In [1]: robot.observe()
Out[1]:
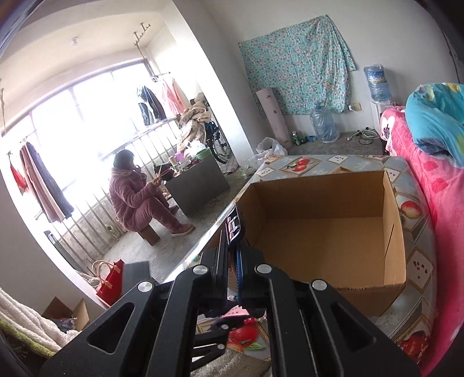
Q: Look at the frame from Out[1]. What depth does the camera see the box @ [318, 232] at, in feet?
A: approximately 1.1 ft
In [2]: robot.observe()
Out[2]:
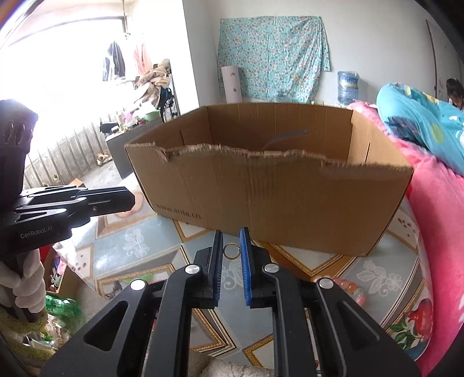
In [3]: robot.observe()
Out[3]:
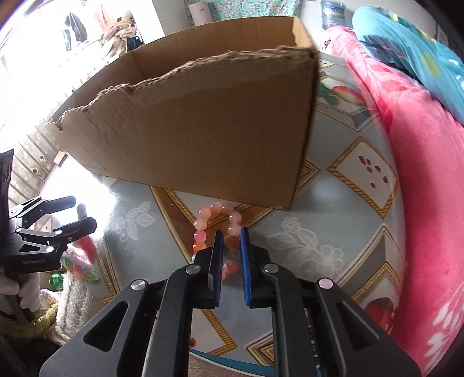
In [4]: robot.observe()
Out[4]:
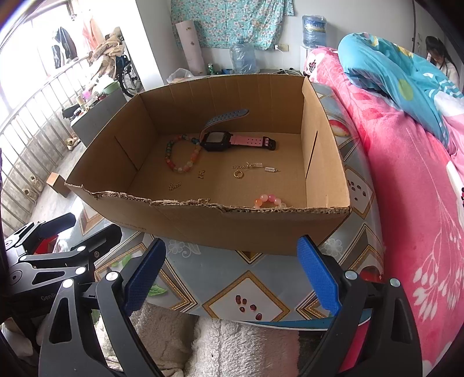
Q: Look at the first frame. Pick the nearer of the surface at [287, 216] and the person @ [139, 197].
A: the surface at [287, 216]
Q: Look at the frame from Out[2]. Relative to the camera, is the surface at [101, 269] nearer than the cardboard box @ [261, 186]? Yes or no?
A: no
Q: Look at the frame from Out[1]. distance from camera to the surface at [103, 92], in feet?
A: approximately 6.2 ft
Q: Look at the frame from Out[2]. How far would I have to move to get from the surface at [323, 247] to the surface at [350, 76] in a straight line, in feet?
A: approximately 6.4 ft
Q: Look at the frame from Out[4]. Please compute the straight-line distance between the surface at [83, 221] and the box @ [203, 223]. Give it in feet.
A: approximately 1.0 ft
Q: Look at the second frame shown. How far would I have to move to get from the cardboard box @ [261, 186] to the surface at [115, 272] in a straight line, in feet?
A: approximately 0.7 ft
